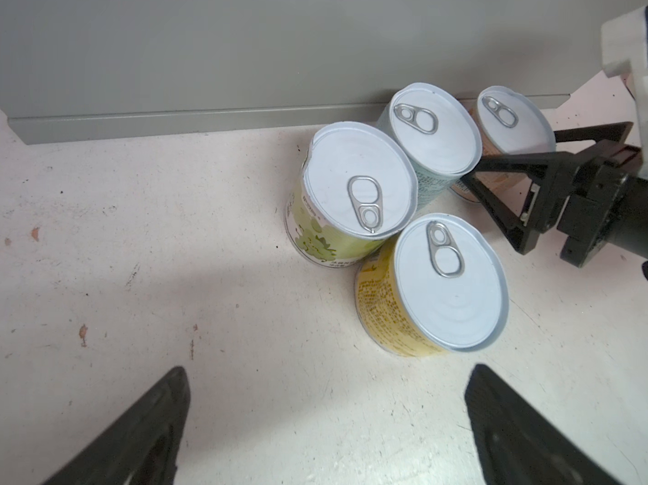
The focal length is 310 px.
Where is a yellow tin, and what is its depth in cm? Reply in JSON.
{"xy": [450, 283], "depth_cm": 17.4}
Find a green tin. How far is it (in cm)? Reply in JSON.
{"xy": [360, 189], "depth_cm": 18.2}
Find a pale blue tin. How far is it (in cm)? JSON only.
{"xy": [432, 128], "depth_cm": 21.9}
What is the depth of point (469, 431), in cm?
20.5
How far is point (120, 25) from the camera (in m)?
0.15
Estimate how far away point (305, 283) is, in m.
0.21
